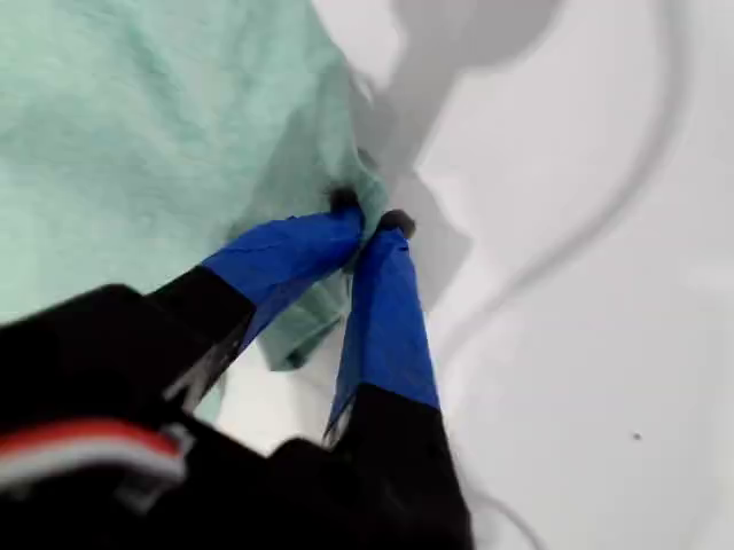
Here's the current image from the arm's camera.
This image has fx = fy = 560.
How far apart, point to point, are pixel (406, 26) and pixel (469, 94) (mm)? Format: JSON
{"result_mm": 30}
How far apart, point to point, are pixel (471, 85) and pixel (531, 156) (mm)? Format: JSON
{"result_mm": 32}
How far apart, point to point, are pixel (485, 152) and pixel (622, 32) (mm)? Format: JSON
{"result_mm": 53}
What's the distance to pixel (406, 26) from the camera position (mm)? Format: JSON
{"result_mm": 186}
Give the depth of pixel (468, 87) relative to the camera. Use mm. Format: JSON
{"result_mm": 189}
